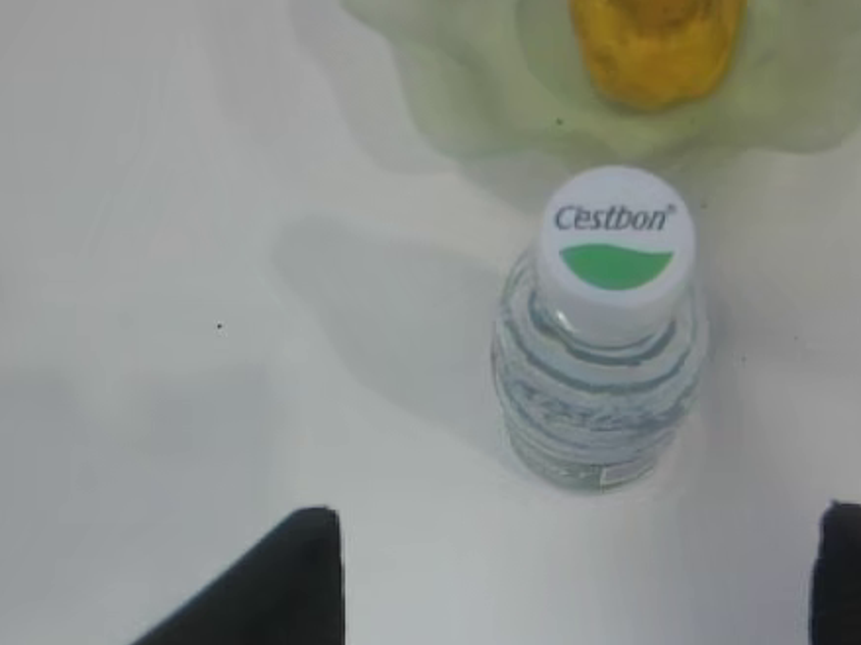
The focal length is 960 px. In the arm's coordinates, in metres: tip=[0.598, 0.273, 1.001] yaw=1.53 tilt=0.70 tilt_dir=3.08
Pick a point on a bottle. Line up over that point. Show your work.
Bottle: at (603, 349)
Where the gripper would land: (557, 625)
Offset right in the picture ≈ 0.007 m
Offset up in the picture ≈ 0.050 m
Picture right, in the arm's axes = (cos(yaw), sin(yaw)) = (cos(1.53), sin(1.53)) = (0.041, 0.999)
Picture up, in the arm's axes = (-sin(yaw), cos(yaw)) = (-0.999, 0.041)
Move = offset right × picture right + offset up × picture up = 0.007 × (0.041, 0.999) + 0.050 × (-0.999, 0.041) = (-0.050, 0.009) m
Target = tip + move = (0.598, 0.273) + (-0.050, 0.009) = (0.548, 0.282) m
Distance to move = √((-0.050)² + 0.009²) = 0.051 m
Lined up before the move (within 0.02 m)? 0.051 ≥ 0.02, so no
